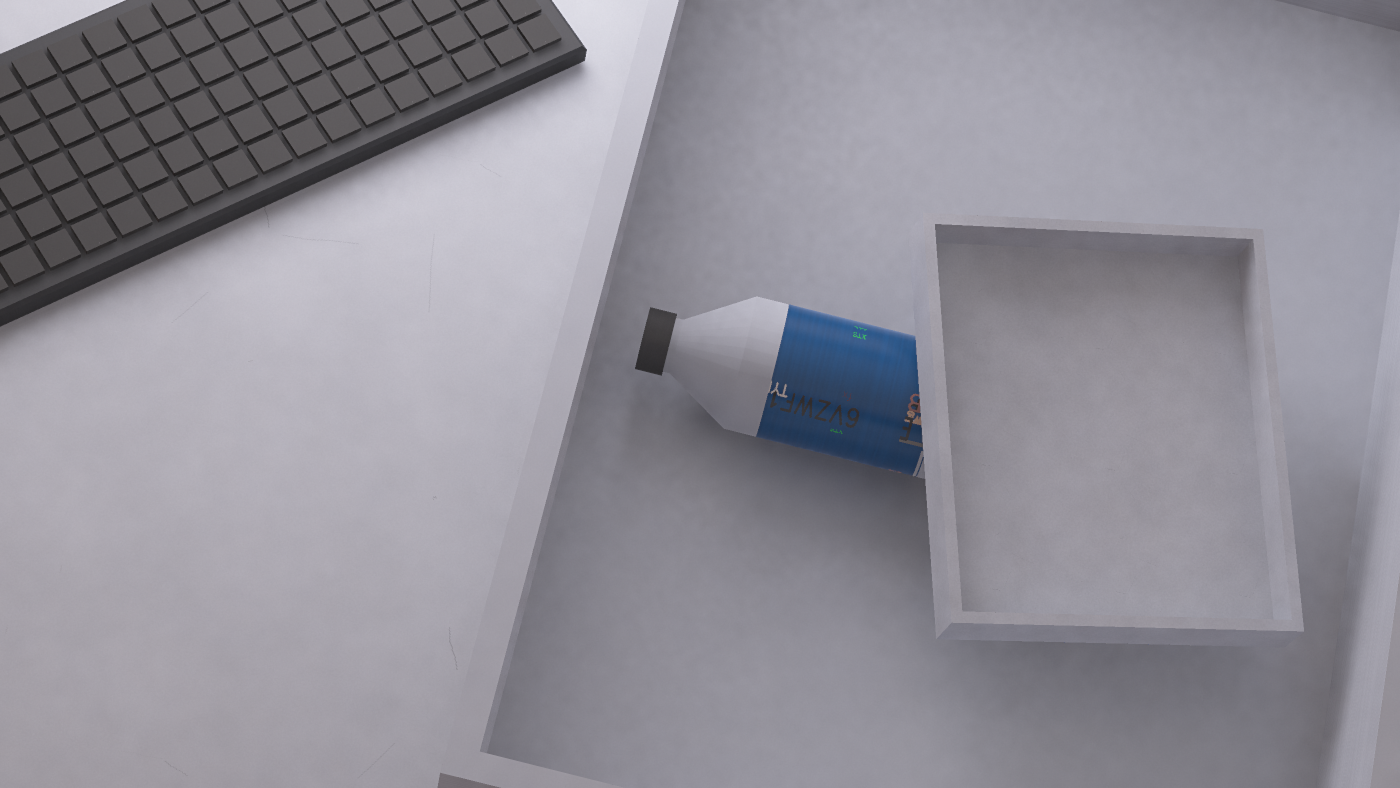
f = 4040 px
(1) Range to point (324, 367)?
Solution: About 190 cm
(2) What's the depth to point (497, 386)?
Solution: About 191 cm
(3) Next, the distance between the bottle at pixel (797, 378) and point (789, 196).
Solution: About 15 cm
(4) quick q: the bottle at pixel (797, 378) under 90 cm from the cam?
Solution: No
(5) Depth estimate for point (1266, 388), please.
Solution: About 187 cm
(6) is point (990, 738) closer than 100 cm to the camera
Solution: No
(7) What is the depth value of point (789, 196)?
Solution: About 198 cm
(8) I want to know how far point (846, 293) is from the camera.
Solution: About 196 cm
